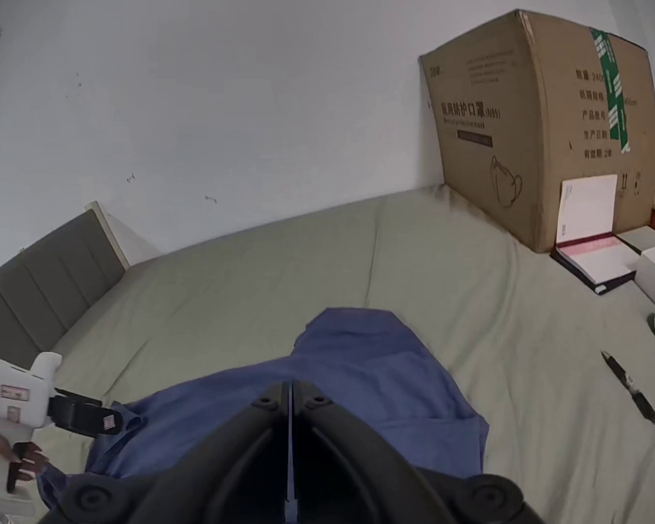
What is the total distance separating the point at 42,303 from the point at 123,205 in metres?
0.584

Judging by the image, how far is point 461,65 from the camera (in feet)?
1.926

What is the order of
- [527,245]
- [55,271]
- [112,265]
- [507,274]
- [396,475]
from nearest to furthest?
1. [396,475]
2. [507,274]
3. [527,245]
4. [55,271]
5. [112,265]

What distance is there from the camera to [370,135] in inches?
37.93

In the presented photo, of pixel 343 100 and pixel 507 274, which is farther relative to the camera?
pixel 343 100

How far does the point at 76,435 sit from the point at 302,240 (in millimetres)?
770

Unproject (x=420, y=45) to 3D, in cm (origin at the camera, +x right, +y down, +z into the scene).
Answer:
(36.7, -77.9, 79.6)

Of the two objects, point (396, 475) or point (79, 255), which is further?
point (79, 255)

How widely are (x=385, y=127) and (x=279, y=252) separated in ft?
1.981

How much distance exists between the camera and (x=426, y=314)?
0.449 m

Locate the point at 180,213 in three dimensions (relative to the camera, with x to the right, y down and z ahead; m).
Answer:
(-0.623, -0.214, 1.077)

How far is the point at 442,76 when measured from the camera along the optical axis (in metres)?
0.729

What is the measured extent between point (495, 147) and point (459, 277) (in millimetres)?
361

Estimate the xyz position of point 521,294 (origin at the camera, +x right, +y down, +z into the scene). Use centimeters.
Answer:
(34.6, 5.3, 42.4)

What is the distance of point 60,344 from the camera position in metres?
0.636

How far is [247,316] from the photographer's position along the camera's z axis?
1.839 ft

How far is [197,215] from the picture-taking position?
3.566 ft

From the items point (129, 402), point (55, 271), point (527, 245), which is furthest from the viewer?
point (55, 271)

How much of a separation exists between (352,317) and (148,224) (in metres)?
1.089

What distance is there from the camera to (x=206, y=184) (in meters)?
1.024

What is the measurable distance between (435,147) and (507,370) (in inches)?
35.48

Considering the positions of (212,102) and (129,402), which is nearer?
(129,402)

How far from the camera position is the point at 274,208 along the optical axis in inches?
42.74
